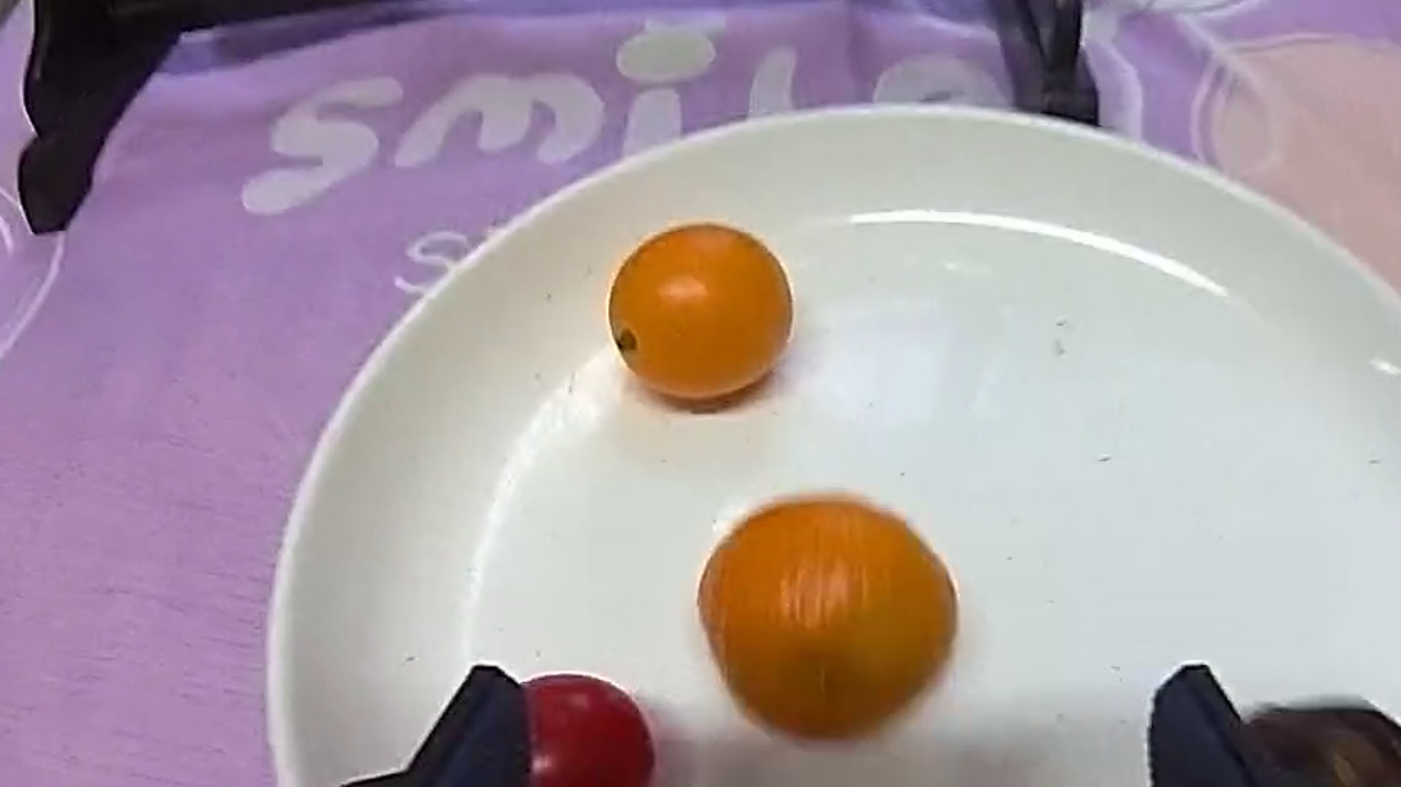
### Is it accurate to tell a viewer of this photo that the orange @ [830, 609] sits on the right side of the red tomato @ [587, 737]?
yes

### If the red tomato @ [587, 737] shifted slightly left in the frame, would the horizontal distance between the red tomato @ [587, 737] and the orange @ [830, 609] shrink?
no

